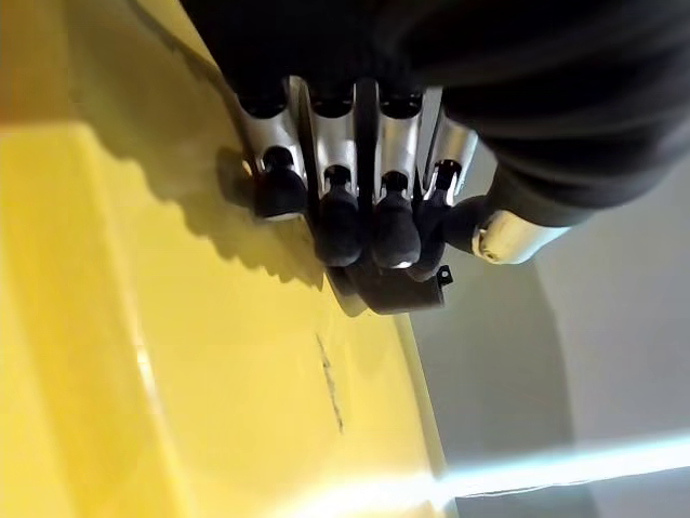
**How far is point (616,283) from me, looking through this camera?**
675mm

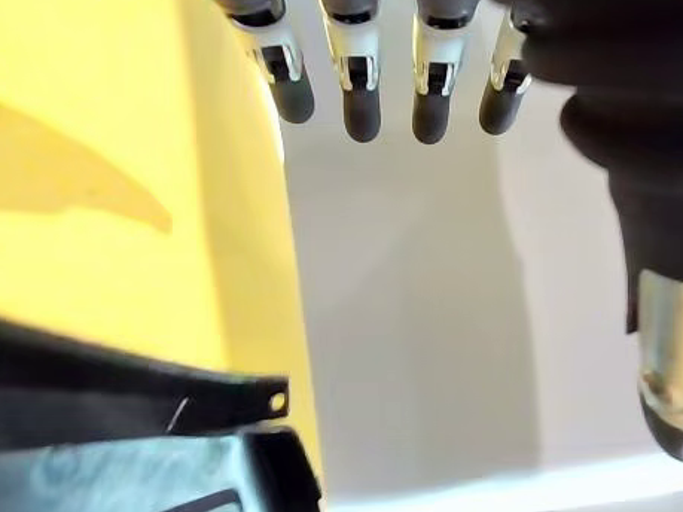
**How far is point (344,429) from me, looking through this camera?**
701mm

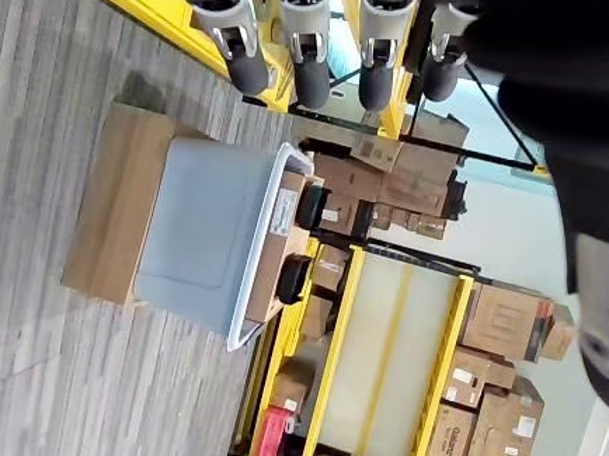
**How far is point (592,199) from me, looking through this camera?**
69mm

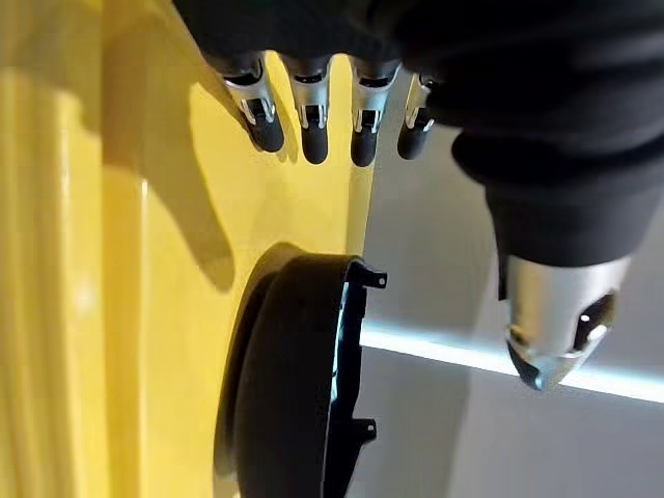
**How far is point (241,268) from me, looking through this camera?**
160mm

